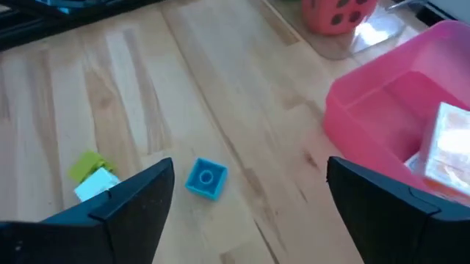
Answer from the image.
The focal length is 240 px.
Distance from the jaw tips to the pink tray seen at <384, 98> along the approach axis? 194 mm
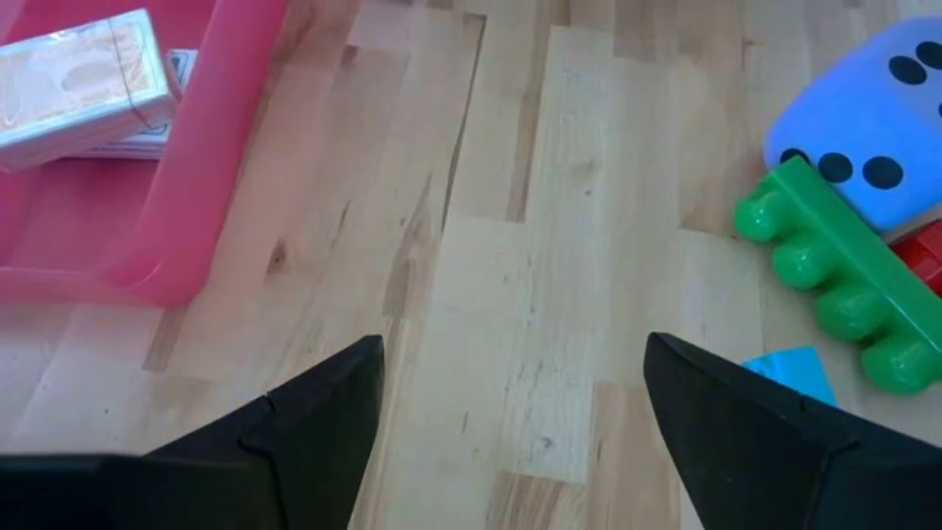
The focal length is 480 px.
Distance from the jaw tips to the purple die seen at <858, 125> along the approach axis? 137 mm
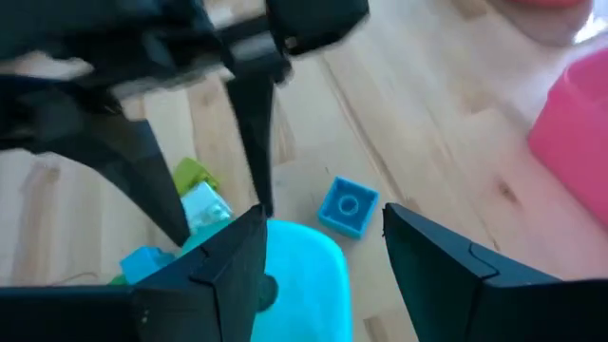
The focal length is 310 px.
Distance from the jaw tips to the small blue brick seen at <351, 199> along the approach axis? 95 mm
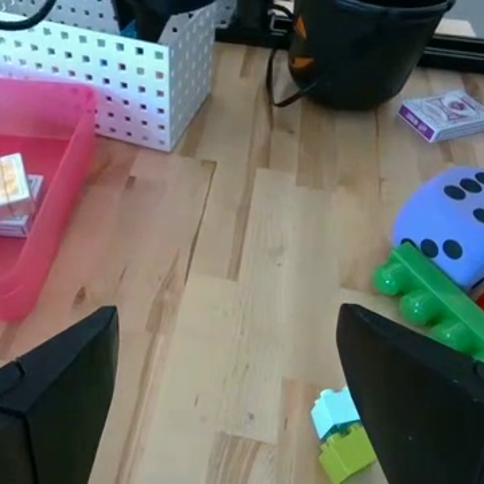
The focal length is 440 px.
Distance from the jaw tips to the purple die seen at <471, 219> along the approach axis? 216 mm
